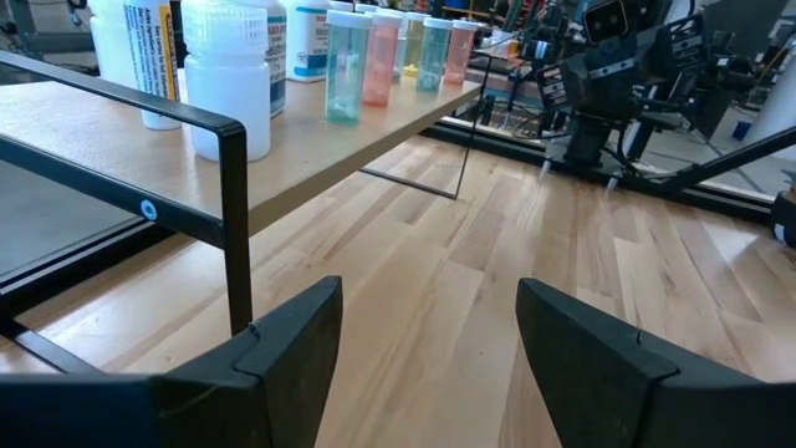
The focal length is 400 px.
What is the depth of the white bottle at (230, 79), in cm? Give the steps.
Actual span ~ 3.2 cm
Edges: (187, 81), (269, 78)
Span in the image = sqrt((269 - 187)**2 + (81 - 78)**2) = 82 px
Depth = focal length * actual span / span in the image = 400 * 3.2 / 82 = 15.6 cm
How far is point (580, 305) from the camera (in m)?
0.086
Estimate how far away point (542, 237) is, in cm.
47.5
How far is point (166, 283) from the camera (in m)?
0.315
